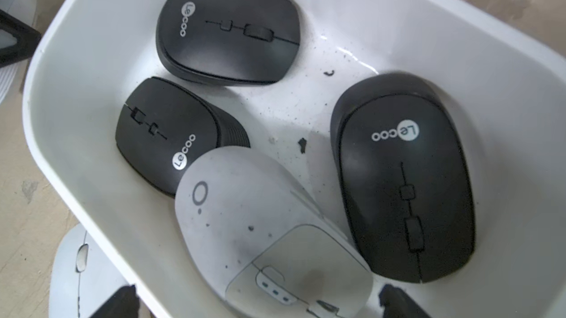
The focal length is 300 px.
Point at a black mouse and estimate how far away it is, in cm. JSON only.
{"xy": [394, 136], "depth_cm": 14.6}
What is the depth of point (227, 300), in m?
0.139
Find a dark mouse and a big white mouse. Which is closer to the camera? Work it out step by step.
Dark mouse: pixel (170, 127), depth: about 17.9 cm
Big white mouse: pixel (278, 262), depth: about 13.1 cm
Comparison: 13.1 < 17.9
Answer: big white mouse
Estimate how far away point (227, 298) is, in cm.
13.9
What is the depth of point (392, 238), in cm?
14.5
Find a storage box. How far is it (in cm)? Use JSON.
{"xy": [531, 116], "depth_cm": 12.0}
